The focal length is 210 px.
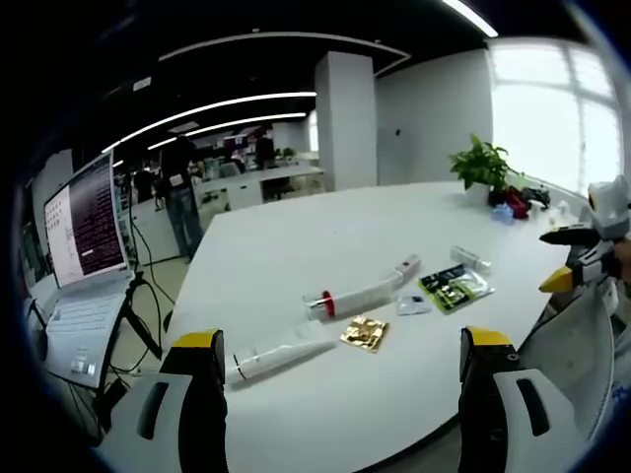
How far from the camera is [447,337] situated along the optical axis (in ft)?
0.937

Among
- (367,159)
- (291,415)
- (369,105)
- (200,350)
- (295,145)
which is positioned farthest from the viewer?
(295,145)

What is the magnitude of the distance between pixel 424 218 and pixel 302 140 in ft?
16.265

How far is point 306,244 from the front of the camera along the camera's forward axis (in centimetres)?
62.3

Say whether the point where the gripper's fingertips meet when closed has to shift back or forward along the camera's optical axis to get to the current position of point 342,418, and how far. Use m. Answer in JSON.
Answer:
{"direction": "forward", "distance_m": 0.066}

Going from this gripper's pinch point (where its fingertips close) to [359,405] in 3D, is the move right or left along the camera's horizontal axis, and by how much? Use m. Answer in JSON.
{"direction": "right", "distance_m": 0.033}

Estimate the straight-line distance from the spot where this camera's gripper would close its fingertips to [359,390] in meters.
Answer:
0.183

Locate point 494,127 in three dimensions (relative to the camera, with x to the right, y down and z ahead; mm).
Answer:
(1742, -1261, 1517)

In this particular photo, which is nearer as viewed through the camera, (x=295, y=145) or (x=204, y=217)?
(x=204, y=217)

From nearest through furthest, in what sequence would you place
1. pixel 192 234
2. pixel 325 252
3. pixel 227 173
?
pixel 325 252
pixel 192 234
pixel 227 173

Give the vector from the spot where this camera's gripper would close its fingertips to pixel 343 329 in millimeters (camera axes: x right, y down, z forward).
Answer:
(17, 96, 208)

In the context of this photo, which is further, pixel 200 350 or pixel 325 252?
pixel 325 252

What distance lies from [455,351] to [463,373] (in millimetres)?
251

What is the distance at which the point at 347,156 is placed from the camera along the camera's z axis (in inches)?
107.26

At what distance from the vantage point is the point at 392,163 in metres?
3.166

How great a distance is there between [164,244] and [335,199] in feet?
7.515

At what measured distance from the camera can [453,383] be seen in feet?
0.682

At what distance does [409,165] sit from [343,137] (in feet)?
3.556

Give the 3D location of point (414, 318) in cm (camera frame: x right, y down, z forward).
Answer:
(14.2, 13.5, 33.6)

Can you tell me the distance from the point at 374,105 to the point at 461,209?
2.392 m

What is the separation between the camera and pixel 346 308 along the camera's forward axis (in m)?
0.360

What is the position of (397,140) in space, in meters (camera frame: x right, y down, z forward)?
(0.990, -1.619, 2.917)

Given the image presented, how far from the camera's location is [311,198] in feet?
3.689

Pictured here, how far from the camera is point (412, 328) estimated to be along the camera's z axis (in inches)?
12.45

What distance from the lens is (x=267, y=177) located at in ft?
7.587

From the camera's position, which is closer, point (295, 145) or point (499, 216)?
point (499, 216)

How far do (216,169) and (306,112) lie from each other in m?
2.831
